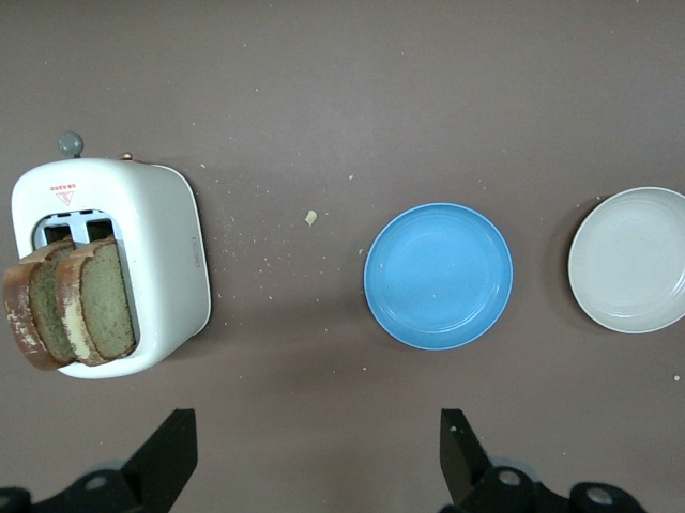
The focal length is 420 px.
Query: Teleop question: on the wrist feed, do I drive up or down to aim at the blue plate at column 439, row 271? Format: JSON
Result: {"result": "up"}
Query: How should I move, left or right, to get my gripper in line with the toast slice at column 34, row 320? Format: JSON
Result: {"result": "left"}
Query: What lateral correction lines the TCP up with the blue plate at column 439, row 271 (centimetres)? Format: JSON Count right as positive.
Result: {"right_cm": 13.7}
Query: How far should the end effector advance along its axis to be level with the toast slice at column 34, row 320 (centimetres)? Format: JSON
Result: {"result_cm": 17.5}
